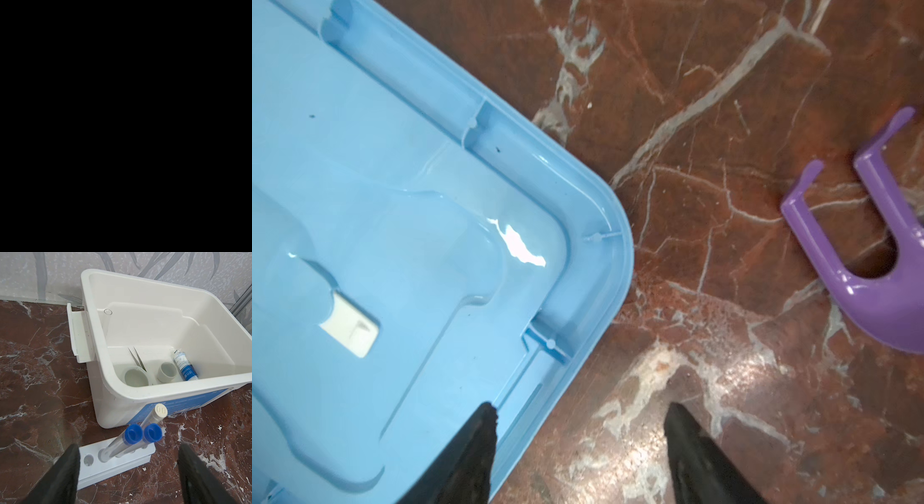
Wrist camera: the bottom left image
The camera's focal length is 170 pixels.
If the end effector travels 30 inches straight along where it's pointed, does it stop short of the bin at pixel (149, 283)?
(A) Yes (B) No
B
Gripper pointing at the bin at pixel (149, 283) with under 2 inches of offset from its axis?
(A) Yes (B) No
B
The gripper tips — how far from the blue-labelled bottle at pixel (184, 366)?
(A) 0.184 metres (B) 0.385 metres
B
